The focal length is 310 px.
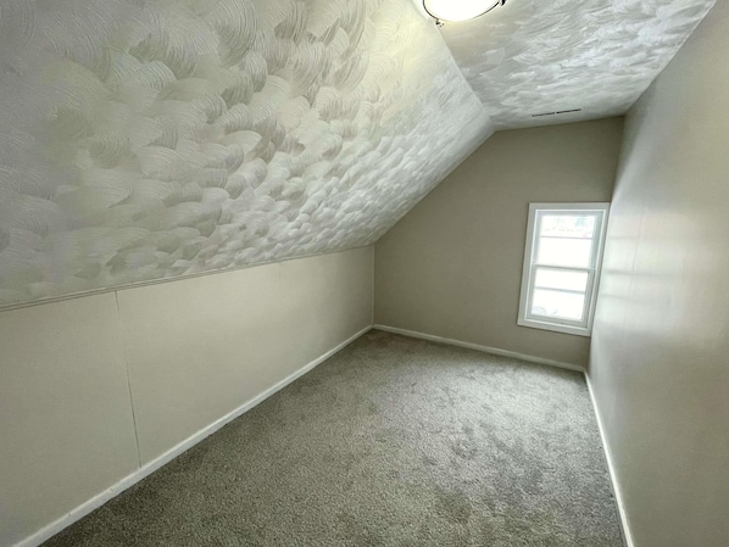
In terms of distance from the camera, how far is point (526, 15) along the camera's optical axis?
130cm

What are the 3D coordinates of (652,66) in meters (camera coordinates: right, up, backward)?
(1.54, 1.11, -1.71)

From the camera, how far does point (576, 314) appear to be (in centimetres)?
305

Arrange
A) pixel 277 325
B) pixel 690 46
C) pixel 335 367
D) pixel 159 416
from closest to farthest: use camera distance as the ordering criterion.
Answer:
pixel 690 46 → pixel 159 416 → pixel 277 325 → pixel 335 367

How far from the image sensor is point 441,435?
208 cm

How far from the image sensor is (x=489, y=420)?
88.1 inches

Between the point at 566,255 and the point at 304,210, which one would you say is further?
the point at 566,255

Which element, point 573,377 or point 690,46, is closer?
point 690,46

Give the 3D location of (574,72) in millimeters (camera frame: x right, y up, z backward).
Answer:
(1189, 1137, -1805)

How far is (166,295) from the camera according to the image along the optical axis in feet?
5.79

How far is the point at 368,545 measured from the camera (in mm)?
1360

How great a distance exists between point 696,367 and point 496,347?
241 centimetres

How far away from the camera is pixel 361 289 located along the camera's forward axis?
3749 millimetres

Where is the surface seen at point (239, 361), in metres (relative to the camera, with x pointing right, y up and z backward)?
(-0.90, -0.63, -2.25)

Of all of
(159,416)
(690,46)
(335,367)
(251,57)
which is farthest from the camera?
(335,367)

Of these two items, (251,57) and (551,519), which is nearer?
(251,57)

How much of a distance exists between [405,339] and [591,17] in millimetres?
3072

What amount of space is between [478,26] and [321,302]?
235 centimetres

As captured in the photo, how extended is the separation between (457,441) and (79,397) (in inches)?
81.8

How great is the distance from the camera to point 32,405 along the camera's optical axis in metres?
1.31

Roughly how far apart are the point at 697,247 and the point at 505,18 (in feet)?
3.72

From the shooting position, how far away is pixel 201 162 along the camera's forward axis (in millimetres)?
1164

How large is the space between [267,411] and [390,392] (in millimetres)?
977
